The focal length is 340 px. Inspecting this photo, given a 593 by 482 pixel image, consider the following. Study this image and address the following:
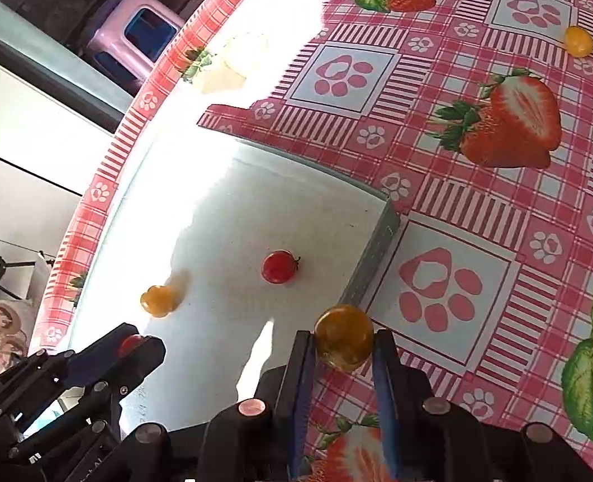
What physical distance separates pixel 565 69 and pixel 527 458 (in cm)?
24.5

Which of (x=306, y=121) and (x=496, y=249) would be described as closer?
(x=496, y=249)

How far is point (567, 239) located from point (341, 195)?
0.448 feet

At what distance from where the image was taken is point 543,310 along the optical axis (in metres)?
0.142

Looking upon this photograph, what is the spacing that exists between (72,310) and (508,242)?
367 millimetres

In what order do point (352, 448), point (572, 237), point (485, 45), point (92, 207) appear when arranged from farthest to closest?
1. point (92, 207)
2. point (485, 45)
3. point (352, 448)
4. point (572, 237)

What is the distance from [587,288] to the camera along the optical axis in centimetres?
13.2

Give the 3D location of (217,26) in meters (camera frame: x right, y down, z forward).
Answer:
(-0.086, -0.216, 0.293)

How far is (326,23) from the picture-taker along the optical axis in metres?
0.268

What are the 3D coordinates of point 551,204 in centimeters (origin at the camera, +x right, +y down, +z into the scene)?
(14.1, -2.2, 15.2)

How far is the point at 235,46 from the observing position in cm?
30.0

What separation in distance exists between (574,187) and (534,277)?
61mm

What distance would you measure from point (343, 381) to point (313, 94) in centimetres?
20.3

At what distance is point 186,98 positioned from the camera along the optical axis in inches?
11.73

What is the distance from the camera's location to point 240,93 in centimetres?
28.5

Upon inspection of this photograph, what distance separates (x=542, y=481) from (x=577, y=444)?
0.135m

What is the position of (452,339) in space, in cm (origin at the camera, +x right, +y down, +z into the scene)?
(8.1, 5.2, 16.1)

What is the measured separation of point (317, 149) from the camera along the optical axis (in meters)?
0.230

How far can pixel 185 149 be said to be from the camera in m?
0.282

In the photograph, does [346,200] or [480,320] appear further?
[346,200]

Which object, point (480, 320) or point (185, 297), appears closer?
point (480, 320)

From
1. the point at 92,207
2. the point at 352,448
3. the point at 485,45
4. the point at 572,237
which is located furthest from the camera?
the point at 92,207

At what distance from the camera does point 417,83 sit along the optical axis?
0.211 m
